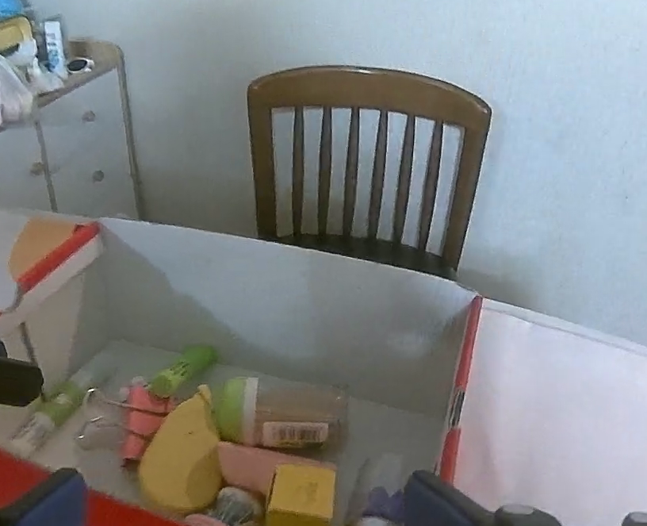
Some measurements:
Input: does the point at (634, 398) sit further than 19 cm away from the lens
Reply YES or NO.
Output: YES
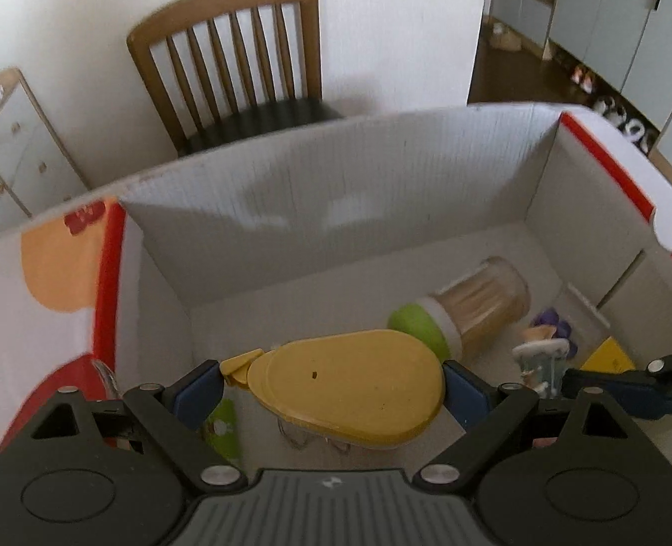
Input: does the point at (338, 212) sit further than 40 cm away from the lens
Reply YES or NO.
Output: NO
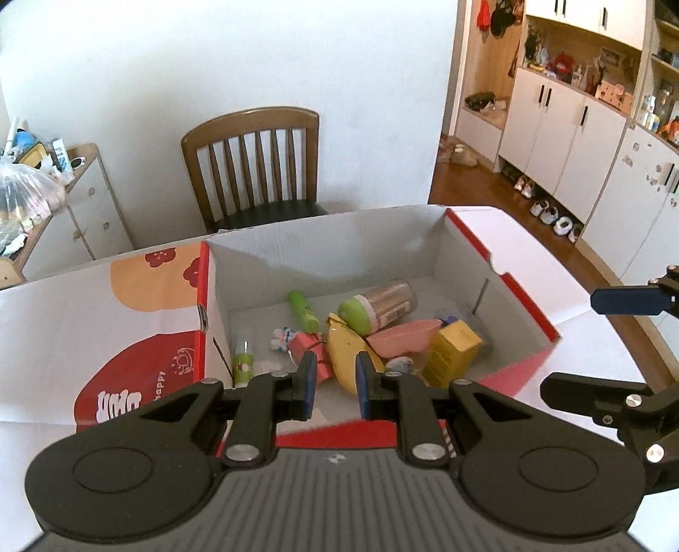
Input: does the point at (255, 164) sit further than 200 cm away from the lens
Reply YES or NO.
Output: NO
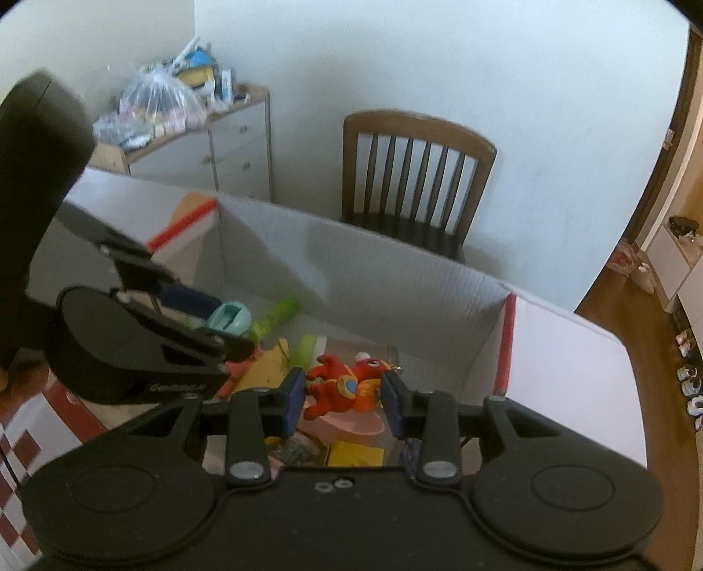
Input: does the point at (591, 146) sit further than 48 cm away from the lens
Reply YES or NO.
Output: YES
